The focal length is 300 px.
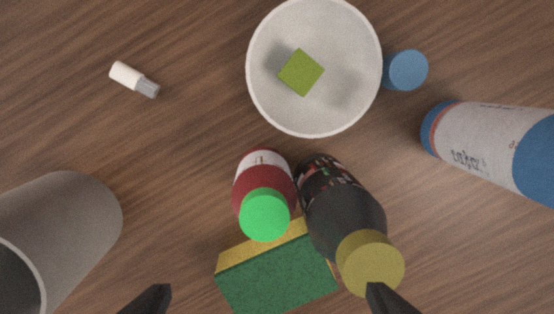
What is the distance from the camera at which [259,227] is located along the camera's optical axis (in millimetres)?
178

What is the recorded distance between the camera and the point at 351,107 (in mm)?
244

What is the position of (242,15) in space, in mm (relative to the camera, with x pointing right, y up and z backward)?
(-28, 112, -238)

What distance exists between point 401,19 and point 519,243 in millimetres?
252

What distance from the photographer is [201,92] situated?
251 millimetres

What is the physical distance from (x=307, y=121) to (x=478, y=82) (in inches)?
6.09

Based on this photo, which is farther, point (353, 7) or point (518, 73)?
point (518, 73)

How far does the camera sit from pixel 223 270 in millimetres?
255

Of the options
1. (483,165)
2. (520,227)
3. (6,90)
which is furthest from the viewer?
(520,227)

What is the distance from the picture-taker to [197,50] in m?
0.243

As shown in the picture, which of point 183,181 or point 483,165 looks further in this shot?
point 183,181

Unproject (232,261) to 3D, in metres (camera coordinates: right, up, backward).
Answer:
(-0.039, -0.091, -0.262)

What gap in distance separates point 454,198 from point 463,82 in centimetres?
10.8

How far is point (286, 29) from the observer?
23.3 cm

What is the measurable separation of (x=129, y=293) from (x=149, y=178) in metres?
0.122

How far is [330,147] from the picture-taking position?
0.268m

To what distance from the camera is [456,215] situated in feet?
0.957
